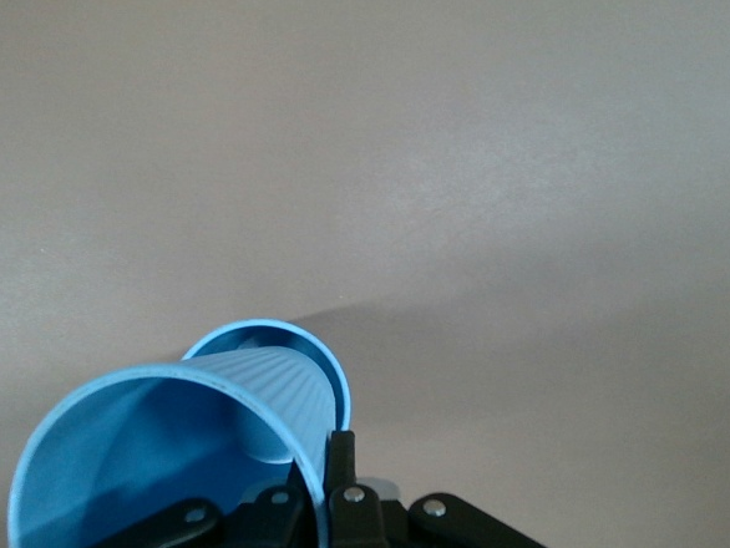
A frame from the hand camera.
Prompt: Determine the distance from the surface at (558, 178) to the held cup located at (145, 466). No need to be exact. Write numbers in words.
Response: twelve inches

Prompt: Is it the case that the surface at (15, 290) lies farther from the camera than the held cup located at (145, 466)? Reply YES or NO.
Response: YES

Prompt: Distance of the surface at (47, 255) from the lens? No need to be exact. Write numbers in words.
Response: twelve inches

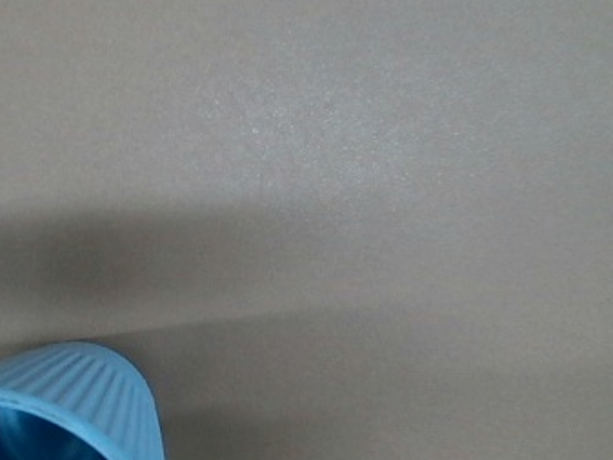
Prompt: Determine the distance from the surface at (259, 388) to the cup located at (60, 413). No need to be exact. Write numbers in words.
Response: five inches

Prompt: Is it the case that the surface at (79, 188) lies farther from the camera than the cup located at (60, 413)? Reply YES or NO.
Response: YES

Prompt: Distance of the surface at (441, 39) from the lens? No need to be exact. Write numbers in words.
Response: nine inches

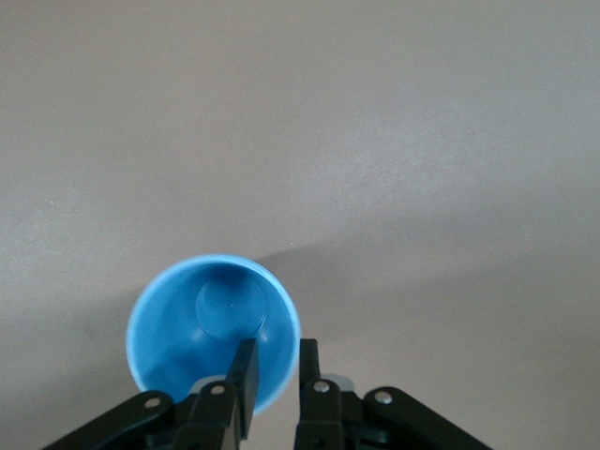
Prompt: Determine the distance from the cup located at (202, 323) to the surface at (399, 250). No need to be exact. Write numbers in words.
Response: seven inches

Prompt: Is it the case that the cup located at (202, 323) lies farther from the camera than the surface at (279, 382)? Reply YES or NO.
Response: YES

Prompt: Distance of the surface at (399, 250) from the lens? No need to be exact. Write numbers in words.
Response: thirteen inches

